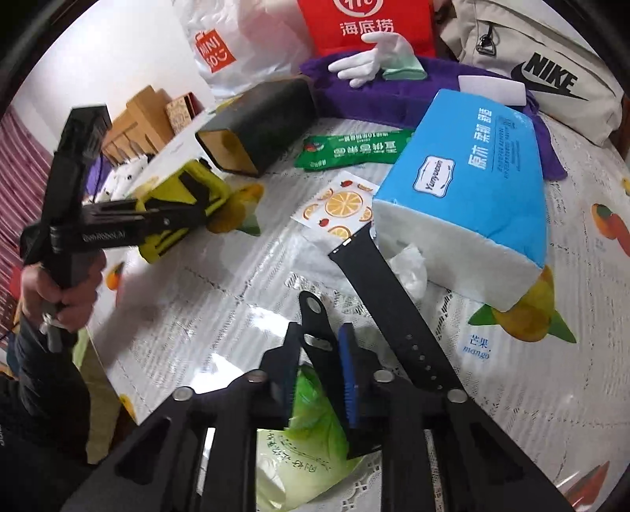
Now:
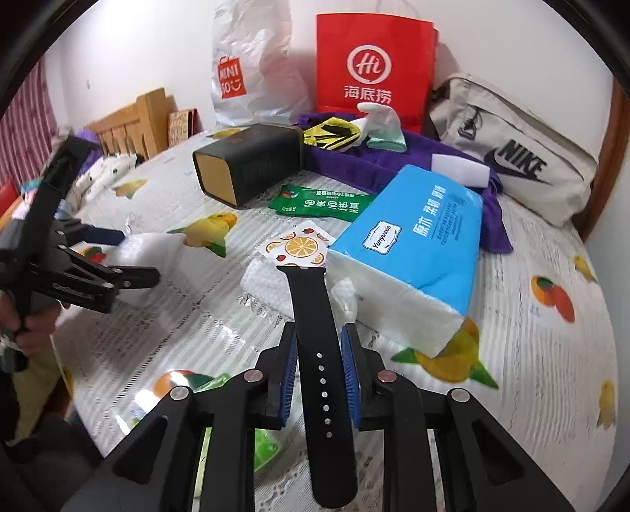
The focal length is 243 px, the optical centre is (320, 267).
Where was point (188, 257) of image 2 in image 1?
[219, 245]
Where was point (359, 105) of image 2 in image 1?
[364, 37]
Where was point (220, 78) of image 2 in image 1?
[202, 54]
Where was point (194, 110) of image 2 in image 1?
[189, 94]
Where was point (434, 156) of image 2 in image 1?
[460, 78]
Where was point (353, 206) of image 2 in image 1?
[389, 146]
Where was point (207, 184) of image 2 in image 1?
[220, 160]
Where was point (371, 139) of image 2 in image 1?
[386, 70]
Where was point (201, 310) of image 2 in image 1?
[246, 303]
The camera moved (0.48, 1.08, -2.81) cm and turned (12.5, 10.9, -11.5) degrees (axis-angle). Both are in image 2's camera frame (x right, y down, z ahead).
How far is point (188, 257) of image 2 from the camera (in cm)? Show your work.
In image 1: (219, 245)
Lens distortion: too large to triangulate
Depth: about 20.2 cm
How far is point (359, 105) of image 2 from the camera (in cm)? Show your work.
In image 1: (364, 37)
Lens distortion: too large to triangulate
Depth: about 33.0 cm
